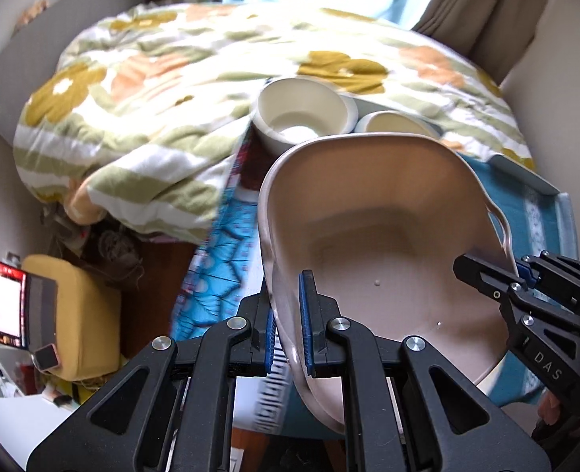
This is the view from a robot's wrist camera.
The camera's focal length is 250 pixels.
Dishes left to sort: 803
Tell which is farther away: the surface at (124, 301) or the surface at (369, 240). Looking at the surface at (124, 301) and the surface at (369, 240), the one further back is the surface at (124, 301).
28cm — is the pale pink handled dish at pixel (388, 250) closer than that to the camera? yep
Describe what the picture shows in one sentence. A black gripper is at a large pale pinkish-beige basin above a blue-patterned surface, with smaller pale bowls and a floral-patterned fabric behind it.
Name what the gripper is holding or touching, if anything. A pale pinkish-beige basin
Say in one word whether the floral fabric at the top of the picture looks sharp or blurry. Blurry
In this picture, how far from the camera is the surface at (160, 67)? The distance between the lens and the surface at (160, 67) is 55.6cm.
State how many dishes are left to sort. There are 803 dishes left to sort.
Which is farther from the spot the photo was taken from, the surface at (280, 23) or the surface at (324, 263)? Comparing the surface at (324, 263) and the surface at (280, 23), the more distant object is the surface at (280, 23).
